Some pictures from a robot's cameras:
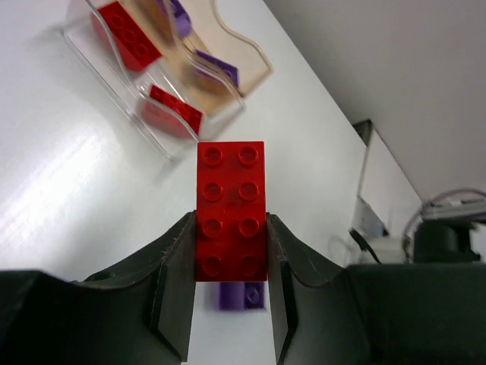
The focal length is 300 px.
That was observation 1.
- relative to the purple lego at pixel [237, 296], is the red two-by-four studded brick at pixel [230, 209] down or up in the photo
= up
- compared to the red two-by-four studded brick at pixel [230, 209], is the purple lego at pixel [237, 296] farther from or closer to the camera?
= farther
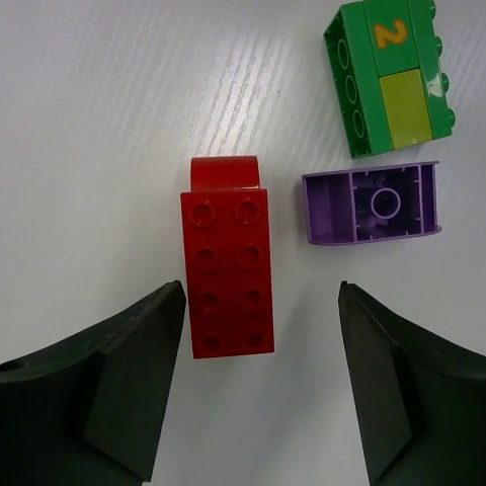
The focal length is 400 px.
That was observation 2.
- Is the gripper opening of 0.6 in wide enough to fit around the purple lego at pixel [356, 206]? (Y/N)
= N.
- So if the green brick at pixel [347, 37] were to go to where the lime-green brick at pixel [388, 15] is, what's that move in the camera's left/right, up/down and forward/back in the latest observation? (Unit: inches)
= right: 0.7, up: 0.4, forward: 0.0
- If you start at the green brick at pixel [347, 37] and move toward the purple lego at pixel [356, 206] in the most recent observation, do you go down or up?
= down
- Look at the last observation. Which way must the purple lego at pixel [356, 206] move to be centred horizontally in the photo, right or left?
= left
